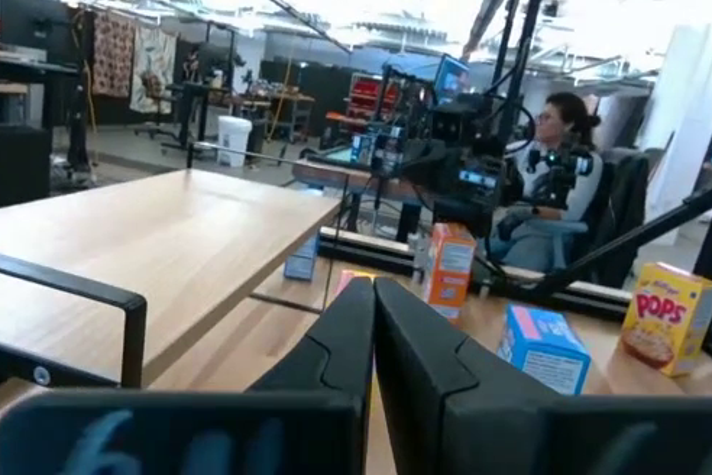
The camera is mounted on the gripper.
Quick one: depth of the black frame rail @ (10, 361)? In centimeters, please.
17.9 cm
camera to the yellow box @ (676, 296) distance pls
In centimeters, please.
56.5 cm
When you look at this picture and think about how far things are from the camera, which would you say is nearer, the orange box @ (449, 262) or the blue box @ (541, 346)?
the blue box
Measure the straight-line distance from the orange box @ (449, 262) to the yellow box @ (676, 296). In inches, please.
11.0 in
